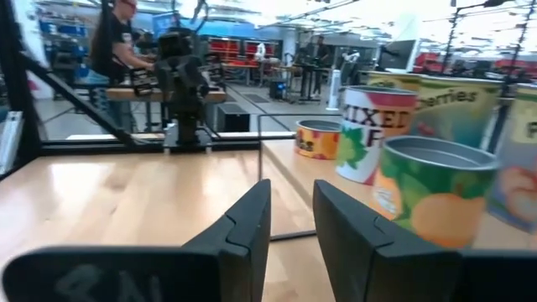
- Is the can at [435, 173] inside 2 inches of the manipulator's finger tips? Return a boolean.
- False
